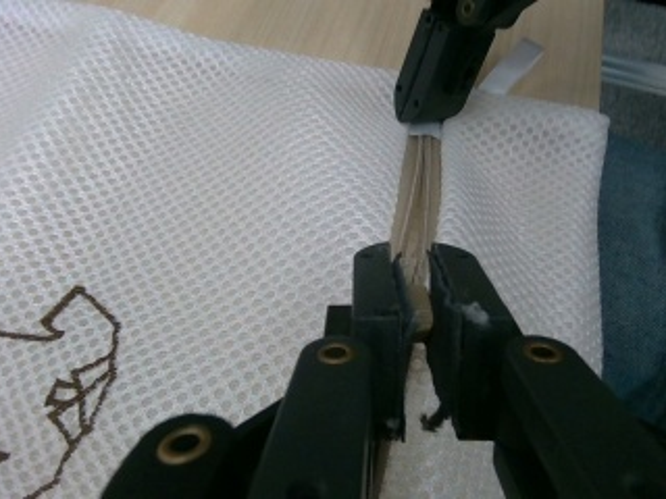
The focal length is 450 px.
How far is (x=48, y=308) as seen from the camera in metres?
0.152

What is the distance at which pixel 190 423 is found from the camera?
0.063 m

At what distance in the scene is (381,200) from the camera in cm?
16.3

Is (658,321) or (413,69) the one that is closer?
(413,69)

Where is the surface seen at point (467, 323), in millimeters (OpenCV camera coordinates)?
(23, 13, 75)

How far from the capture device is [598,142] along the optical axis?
162 mm

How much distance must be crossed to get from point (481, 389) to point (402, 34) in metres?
0.186

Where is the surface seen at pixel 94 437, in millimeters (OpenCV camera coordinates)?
(-68, 54, 135)

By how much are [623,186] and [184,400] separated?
0.237 metres

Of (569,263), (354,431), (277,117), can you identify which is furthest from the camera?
(277,117)

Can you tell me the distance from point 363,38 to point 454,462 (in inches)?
7.20

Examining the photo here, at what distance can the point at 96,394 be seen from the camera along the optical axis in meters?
0.140

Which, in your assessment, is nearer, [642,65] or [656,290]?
[656,290]

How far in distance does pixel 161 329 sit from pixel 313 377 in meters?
0.097

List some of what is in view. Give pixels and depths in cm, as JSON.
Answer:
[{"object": "beige zipper", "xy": [417, 198], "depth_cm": 16.3}, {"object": "brown stitched design", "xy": [117, 335], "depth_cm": 14.8}]

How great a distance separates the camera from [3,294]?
6.00 inches

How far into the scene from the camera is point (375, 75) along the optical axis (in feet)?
0.627

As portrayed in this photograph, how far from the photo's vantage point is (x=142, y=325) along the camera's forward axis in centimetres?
14.9
